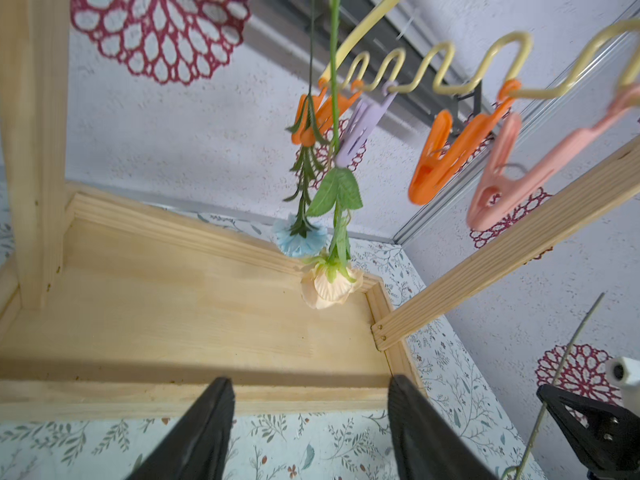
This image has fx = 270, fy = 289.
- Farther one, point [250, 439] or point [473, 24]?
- Point [473, 24]
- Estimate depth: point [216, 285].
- Approximately 40.6 centimetres
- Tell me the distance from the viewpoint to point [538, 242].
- Approximately 35.7 centimetres
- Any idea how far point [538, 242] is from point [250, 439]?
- Approximately 43.0 centimetres
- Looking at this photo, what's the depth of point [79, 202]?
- Approximately 32.6 centimetres
